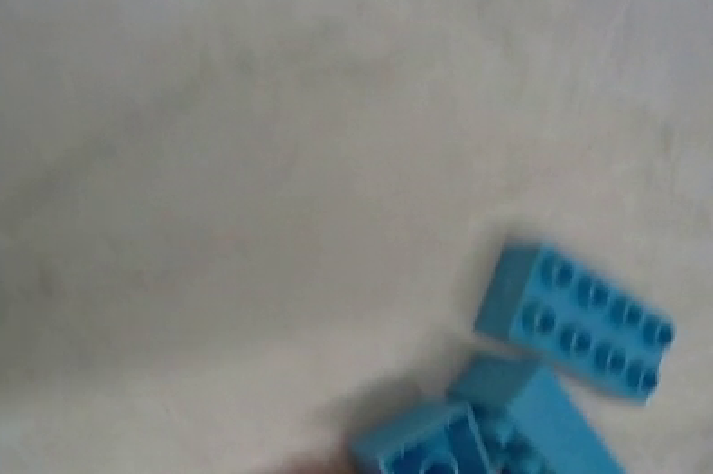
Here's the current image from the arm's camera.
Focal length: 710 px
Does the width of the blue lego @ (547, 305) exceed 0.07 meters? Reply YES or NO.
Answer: NO
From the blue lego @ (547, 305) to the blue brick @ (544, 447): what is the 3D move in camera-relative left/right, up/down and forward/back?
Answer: 0.003 meters left, 0.041 meters down and 0.009 meters back
